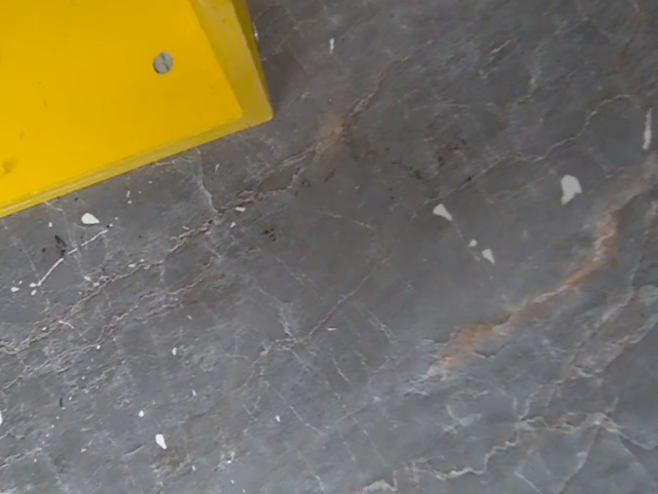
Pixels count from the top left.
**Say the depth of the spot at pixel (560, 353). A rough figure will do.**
The scene depth at the spot at pixel (560, 353) is 236 mm.

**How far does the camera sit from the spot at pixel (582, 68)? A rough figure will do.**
The camera's distance to the spot at pixel (582, 68) comes out to 256 mm.

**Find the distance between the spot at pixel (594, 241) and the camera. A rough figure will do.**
The scene depth at the spot at pixel (594, 241) is 243 mm.

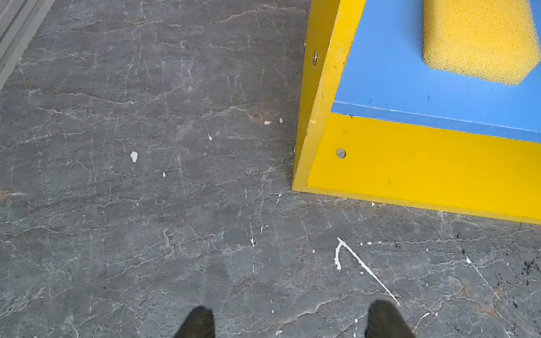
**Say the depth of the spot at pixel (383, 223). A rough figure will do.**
The scene depth at the spot at pixel (383, 223) is 376 mm.

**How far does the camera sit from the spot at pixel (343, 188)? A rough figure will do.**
The camera's distance to the spot at pixel (343, 188) comes out to 375 mm.

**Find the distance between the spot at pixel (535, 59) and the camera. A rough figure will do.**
The scene depth at the spot at pixel (535, 59) is 249 mm.

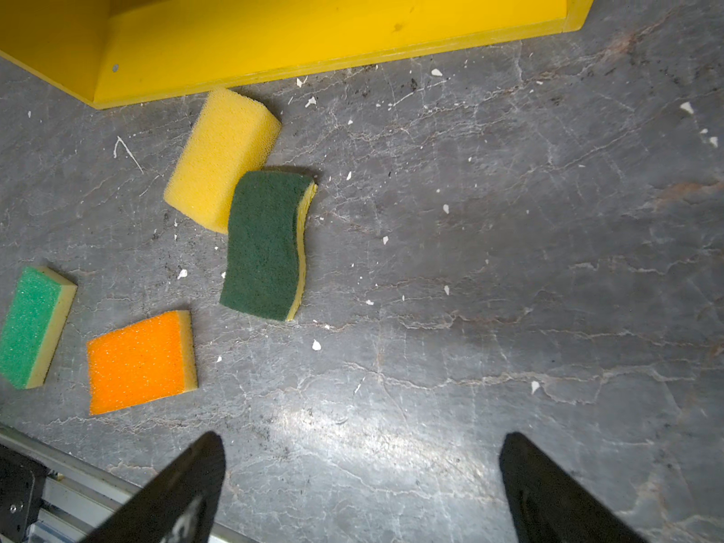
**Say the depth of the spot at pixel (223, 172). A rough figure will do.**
The scene depth at the spot at pixel (223, 172) is 269 mm.

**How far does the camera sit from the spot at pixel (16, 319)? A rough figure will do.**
The camera's distance to the spot at pixel (16, 319) comes out to 349 mm.

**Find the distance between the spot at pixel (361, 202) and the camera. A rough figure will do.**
The scene depth at the spot at pixel (361, 202) is 251 mm.

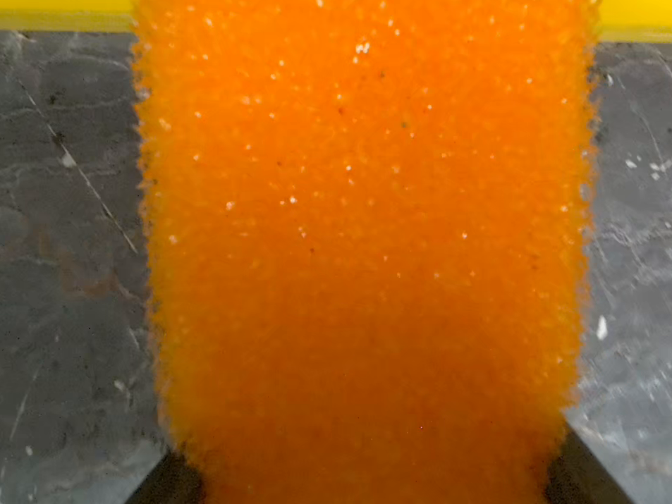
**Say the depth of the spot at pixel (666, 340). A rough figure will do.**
The scene depth at the spot at pixel (666, 340) is 170 mm.

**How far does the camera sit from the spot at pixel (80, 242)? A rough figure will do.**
The camera's distance to the spot at pixel (80, 242) comes out to 159 mm.

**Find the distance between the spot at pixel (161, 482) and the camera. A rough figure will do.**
The scene depth at the spot at pixel (161, 482) is 80 mm.

